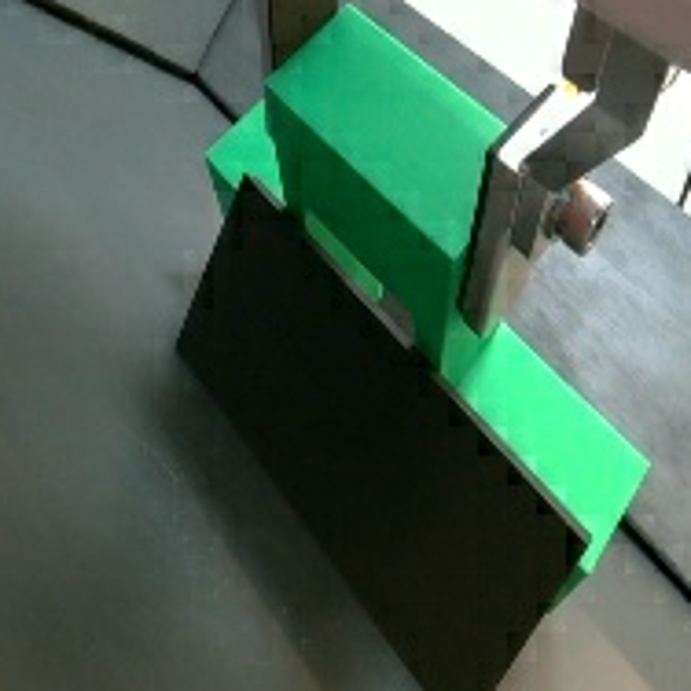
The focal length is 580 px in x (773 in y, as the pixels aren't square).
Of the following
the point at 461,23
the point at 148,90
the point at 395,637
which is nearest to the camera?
the point at 395,637

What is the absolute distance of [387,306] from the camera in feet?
0.761

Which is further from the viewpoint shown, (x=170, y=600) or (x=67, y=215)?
(x=67, y=215)

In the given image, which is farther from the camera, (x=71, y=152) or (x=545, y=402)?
(x=71, y=152)

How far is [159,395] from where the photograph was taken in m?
0.164

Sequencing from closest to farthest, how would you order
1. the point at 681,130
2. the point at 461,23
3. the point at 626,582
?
the point at 626,582 → the point at 681,130 → the point at 461,23

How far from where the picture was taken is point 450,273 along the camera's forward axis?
0.123 meters

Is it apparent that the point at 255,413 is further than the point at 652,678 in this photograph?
No

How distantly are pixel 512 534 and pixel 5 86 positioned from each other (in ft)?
0.829

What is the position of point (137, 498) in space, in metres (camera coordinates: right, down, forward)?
(-0.047, 0.026, 0.133)

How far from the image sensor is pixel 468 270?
123 millimetres

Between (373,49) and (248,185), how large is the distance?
1.92 inches

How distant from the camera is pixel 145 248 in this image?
0.730 ft

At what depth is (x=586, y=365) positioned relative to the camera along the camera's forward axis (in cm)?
37.3

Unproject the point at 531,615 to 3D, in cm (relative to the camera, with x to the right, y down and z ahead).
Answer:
(4.2, 4.6, 13.2)

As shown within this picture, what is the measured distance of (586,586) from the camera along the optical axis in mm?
249

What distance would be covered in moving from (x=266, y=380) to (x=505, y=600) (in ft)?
0.256

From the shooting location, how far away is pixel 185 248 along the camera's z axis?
246mm

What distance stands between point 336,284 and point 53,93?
0.666 ft

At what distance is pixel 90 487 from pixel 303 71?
0.292 ft

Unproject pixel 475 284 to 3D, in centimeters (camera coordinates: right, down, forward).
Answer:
(2.8, -1.0, 12.2)

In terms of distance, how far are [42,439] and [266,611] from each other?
5.8 centimetres

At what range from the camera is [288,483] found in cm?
16.5
